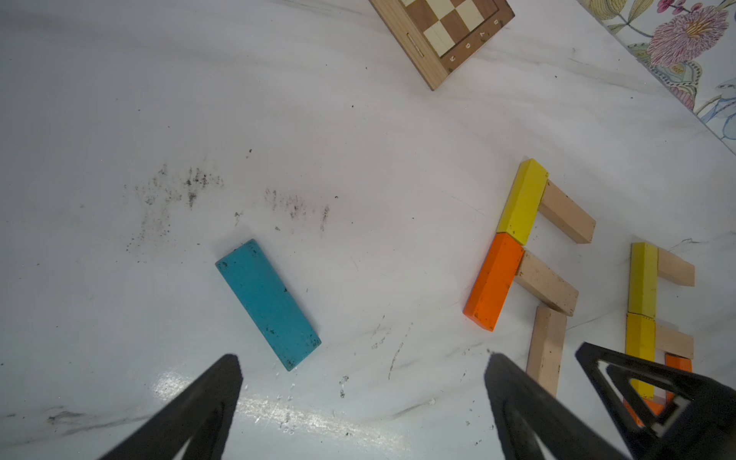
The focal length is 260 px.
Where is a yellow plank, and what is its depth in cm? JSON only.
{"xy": [640, 324], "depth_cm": 32.1}
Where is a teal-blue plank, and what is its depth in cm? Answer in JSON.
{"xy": [249, 273], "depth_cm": 18.3}
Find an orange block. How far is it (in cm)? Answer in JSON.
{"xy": [487, 299], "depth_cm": 24.7}
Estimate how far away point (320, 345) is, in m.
0.207
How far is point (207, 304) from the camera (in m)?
0.185
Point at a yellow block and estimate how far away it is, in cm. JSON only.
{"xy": [530, 183], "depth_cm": 28.1}
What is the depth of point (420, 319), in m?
0.238
